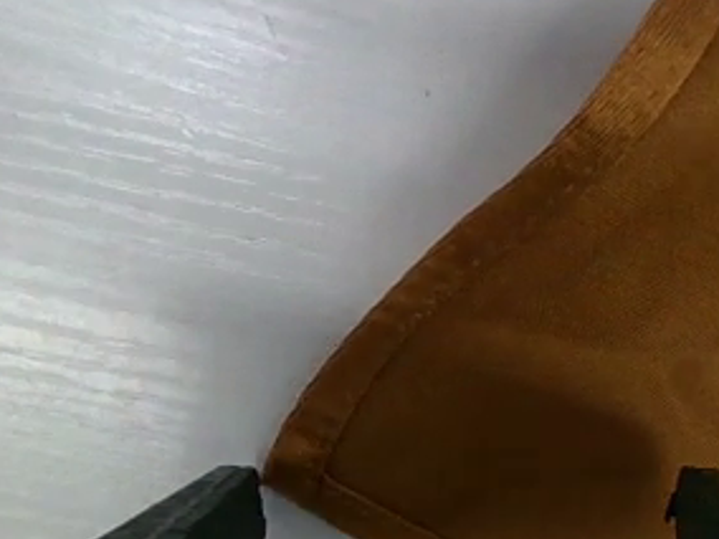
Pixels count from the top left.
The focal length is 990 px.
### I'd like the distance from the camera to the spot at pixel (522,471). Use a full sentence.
The spot at pixel (522,471) lies at roughly 155 mm from the camera.

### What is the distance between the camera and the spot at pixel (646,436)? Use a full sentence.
In camera coordinates, the spot at pixel (646,436) has a depth of 152 mm.

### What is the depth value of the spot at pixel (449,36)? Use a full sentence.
The camera sees the spot at pixel (449,36) at a depth of 143 mm.

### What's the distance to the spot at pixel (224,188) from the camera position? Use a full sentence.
The camera sees the spot at pixel (224,188) at a depth of 150 mm.

